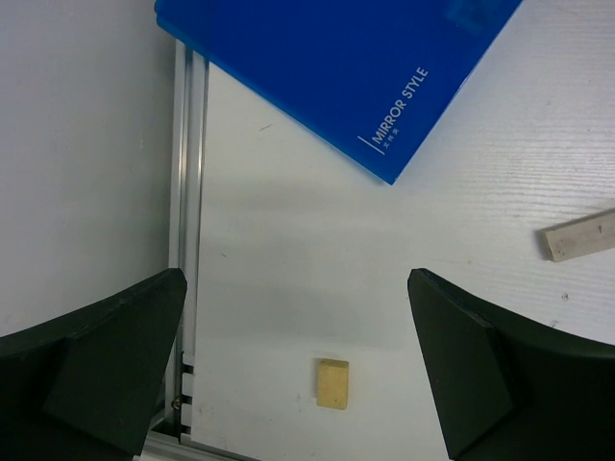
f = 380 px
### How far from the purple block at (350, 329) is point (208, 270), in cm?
Not in view.

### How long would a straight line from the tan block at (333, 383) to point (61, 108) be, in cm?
29.7

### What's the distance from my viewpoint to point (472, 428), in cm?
9.3

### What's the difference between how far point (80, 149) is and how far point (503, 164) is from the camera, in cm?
7.3

